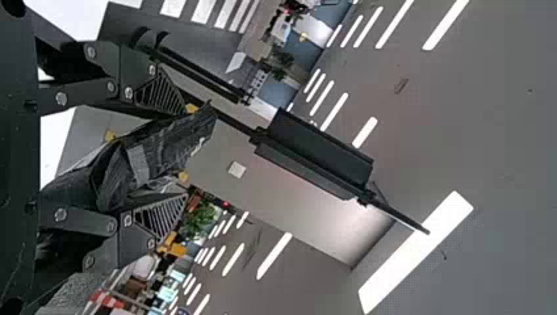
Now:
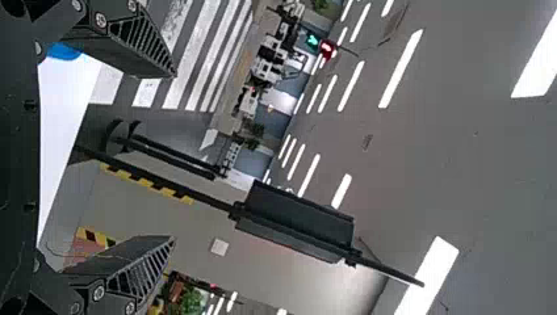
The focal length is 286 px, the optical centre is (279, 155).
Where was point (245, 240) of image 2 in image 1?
[262, 166]
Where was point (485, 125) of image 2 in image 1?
[544, 82]
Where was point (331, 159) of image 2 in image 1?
[360, 100]
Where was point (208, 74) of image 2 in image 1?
out of view
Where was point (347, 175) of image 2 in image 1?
[373, 118]
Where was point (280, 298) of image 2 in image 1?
[288, 224]
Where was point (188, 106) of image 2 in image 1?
[217, 23]
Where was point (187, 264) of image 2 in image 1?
[205, 182]
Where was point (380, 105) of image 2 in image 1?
[424, 46]
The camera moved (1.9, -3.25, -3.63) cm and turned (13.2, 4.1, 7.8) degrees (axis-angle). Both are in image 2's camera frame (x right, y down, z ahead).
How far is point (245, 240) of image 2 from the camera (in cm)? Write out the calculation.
In image 1: (262, 166)
Lens distortion: small
Corrected for the turn = (262, 166) rotated by (-13.2, -4.1, -7.8) degrees = (247, 238)
Disparity in x = 247 - 245 = 2 px, too small to triangulate
Estimated depth ≈ 240.0 cm
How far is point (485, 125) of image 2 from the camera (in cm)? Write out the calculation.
In image 1: (544, 82)
Lens distortion: small
Corrected for the turn = (544, 82) rotated by (-13.2, -4.1, -7.8) degrees = (492, 121)
Disparity in x = 492 - 485 = 7 px, too small to triangulate
Estimated depth ≈ 223.4 cm
